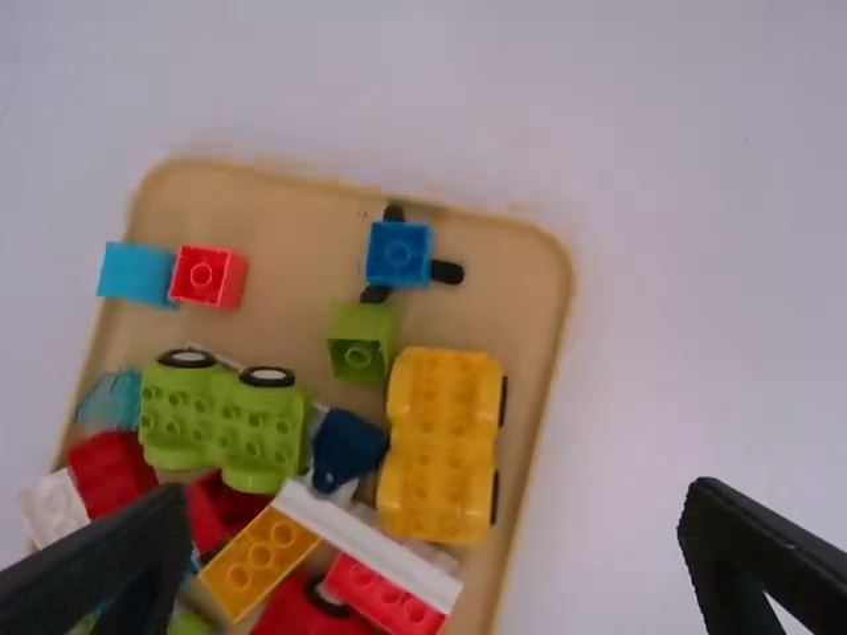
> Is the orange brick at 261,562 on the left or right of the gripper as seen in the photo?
The orange brick at 261,562 is positioned to the gripper's left.
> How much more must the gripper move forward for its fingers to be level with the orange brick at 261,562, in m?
The along-axis distance from the fingertips to the orange brick at 261,562 works out to 0.112 m.
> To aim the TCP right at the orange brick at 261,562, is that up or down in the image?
Judging by the wrist camera, the tool tip reaches alignment with the orange brick at 261,562 by moving down.
